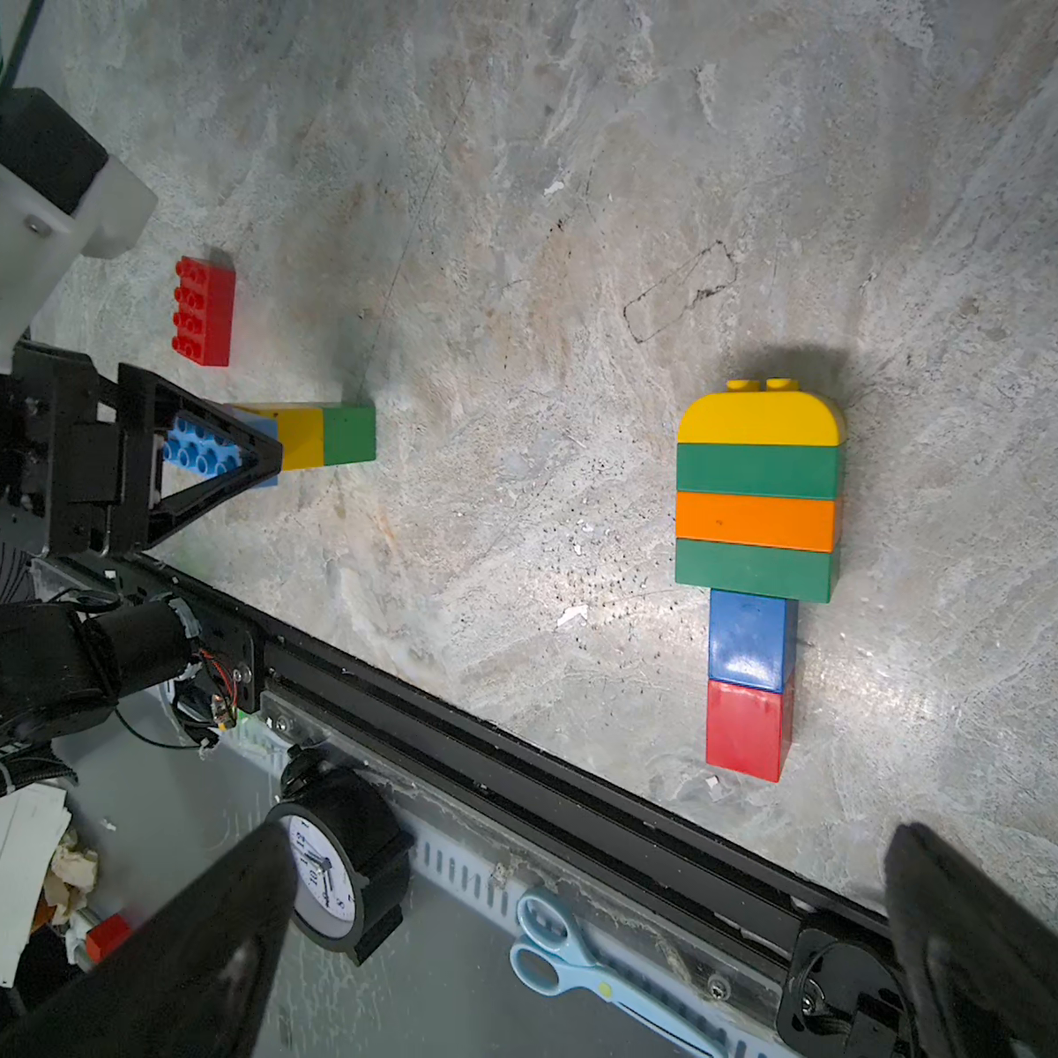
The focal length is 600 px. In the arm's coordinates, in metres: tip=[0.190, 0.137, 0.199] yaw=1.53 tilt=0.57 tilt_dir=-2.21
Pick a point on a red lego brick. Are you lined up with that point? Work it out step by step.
Red lego brick: at (746, 714)
Going straight down, the gripper lands at: (778, 598)
Offset right in the picture ≈ -0.011 m
Offset up in the picture ≈ -0.050 m
Picture right, in the arm's axes = (cos(yaw), sin(yaw)) = (cos(1.53), sin(1.53)) = (0.041, 0.999)
Picture up, in the arm's axes = (-sin(yaw), cos(yaw)) = (-0.999, 0.041)
Move = offset right × picture right + offset up × picture up = -0.011 × (0.041, 0.999) + (-0.050) × (-0.999, 0.041) = (0.049, -0.013) m
Target = tip + move = (0.190, 0.137) + (0.049, -0.013) = (0.239, 0.124) m
Length of the move = √(0.049² + (-0.013)²) = 0.051 m
Lined up (within 0.02 m)? 0.051 ≥ 0.02, so no
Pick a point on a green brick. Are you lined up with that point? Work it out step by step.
Green brick: at (734, 567)
Going straight down, the gripper lands at: (778, 598)
Offset right in the picture ≈ -0.017 m
Offset up in the picture ≈ 0.010 m
Picture right, in the arm's axes = (cos(yaw), sin(yaw)) = (cos(1.53), sin(1.53)) = (0.041, 0.999)
Picture up, in the arm's axes = (-sin(yaw), cos(yaw)) = (-0.999, 0.041)
Move = offset right × picture right + offset up × picture up = -0.017 × (0.041, 0.999) + 0.010 × (-0.999, 0.041) = (-0.011, -0.017) m
Target = tip + move = (0.190, 0.137) + (-0.011, -0.017) = (0.179, 0.120) m
Length of the move = √((-0.011)² + (-0.017)²) = 0.02025 m
Lined up (within 0.02 m)? 0.02025 ≥ 0.02, so no
